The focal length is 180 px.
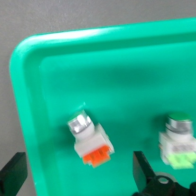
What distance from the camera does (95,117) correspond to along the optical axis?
0.24 metres

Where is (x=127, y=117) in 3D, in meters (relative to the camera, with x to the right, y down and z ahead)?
(0.037, 0.024, 0.237)

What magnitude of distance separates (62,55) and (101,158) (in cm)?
12.9

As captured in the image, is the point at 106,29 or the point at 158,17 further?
the point at 158,17

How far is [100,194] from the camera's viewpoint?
270 millimetres

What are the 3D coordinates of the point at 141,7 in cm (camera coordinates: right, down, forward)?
(4.8, -10.0, 20.1)

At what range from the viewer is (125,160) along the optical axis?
256 millimetres

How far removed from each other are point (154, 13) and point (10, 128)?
0.23m

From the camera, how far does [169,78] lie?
0.734 ft

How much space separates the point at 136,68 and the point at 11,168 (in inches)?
6.47

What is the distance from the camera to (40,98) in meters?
0.22

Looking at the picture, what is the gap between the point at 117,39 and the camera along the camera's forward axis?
0.608 ft

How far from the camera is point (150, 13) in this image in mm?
203

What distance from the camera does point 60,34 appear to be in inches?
7.22

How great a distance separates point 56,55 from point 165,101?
14.5cm

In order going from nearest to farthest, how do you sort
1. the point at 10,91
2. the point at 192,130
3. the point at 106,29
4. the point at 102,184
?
1. the point at 106,29
2. the point at 10,91
3. the point at 192,130
4. the point at 102,184

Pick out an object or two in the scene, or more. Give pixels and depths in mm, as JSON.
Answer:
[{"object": "orange-based silver-capped button", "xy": [89, 140], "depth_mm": 213}, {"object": "shallow green plastic tray", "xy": [28, 121], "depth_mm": 207}]
